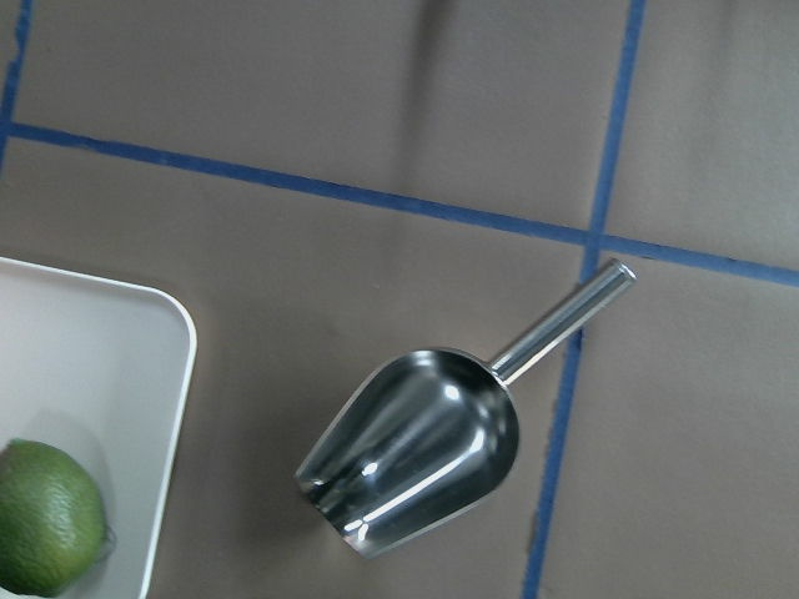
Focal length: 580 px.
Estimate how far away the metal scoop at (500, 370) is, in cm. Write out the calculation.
Physical size ~ 23.7 cm
Opposite edges: (329, 522), (622, 263)
Apparent size = sqrt((622 - 329)**2 + (522 - 263)**2) = 391 px
Depth = focal length * physical size / apparent size = 580 * 23.7 / 391 = 35.2 cm
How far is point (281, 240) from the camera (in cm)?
38.2
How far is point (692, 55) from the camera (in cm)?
37.7
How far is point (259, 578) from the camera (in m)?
0.377
